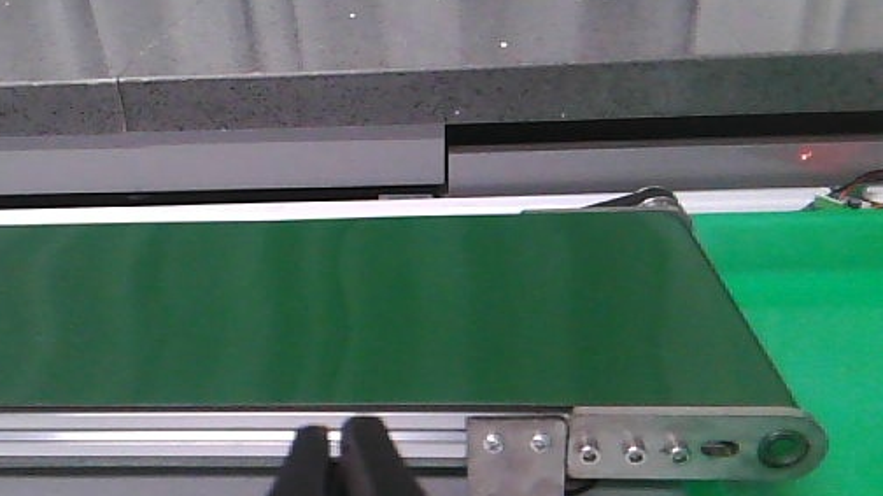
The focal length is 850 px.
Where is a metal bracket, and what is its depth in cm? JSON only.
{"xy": [517, 454], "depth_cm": 30.1}
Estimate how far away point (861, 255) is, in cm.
47.4
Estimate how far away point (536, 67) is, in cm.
55.4
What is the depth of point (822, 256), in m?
0.477
